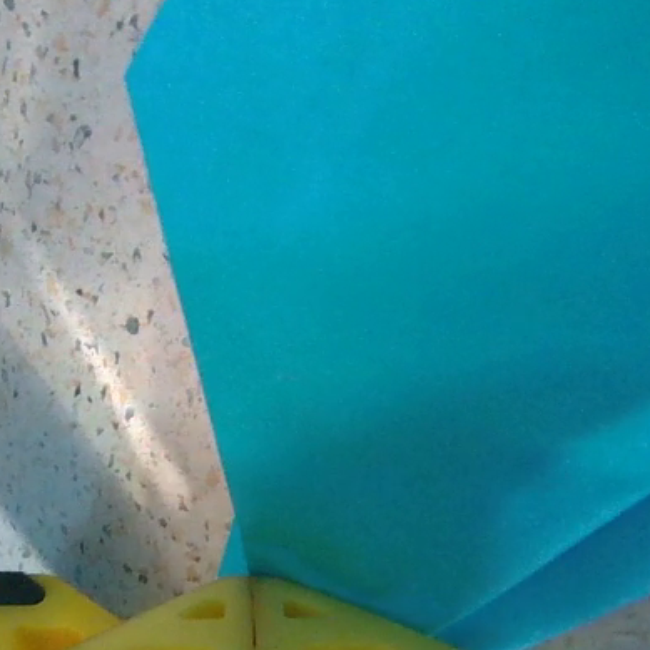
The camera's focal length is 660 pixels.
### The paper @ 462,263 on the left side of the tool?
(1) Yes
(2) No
2

